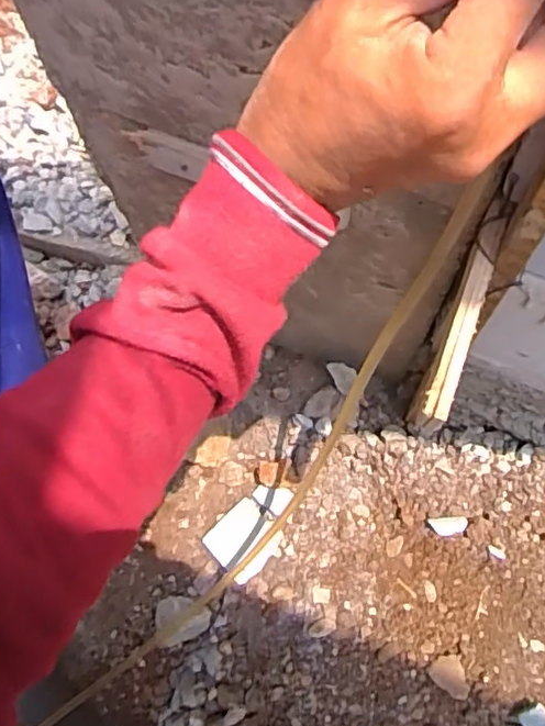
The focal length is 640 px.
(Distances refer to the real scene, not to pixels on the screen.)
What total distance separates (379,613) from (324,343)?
12.11 inches

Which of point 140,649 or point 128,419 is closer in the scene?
point 128,419

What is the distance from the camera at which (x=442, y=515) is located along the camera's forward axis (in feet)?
2.301

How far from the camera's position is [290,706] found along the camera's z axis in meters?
0.659

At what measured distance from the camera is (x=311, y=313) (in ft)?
2.241

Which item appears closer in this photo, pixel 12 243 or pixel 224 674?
pixel 12 243

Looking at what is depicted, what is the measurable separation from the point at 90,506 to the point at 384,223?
0.297m

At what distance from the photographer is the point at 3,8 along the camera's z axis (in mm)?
936

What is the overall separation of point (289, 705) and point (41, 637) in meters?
0.485

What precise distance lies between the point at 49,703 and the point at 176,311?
63.0cm

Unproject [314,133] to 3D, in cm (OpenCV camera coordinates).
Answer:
(1.5, -7.8, 22.8)

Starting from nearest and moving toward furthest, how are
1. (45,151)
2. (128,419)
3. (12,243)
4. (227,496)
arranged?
(128,419), (12,243), (227,496), (45,151)

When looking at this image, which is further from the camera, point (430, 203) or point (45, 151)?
point (45, 151)

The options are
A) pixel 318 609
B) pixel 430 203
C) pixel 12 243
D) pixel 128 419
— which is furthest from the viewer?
pixel 318 609

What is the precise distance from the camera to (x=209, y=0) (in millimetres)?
345

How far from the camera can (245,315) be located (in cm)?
25.5

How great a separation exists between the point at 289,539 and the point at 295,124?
0.584 meters

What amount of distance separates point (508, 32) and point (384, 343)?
0.913 feet

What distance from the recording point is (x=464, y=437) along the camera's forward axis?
729mm

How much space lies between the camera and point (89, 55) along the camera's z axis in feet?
1.401

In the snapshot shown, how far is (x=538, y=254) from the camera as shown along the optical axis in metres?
0.422

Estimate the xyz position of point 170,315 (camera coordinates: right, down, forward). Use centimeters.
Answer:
(-3.9, -1.8, 26.0)

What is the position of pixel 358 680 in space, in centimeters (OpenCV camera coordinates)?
(9.1, 33.5, 64.9)
